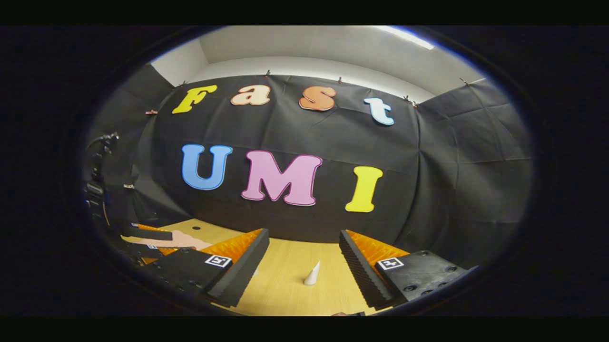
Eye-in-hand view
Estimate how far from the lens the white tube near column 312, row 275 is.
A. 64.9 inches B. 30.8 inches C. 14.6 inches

C

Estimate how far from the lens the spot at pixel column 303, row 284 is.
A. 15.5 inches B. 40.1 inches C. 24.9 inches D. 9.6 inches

A

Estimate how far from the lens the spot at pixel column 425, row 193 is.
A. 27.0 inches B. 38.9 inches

A

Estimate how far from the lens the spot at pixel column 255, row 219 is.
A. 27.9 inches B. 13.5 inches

A

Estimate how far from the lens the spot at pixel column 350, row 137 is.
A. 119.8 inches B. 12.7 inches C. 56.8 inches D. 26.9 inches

D

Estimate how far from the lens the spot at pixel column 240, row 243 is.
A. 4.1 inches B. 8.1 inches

A

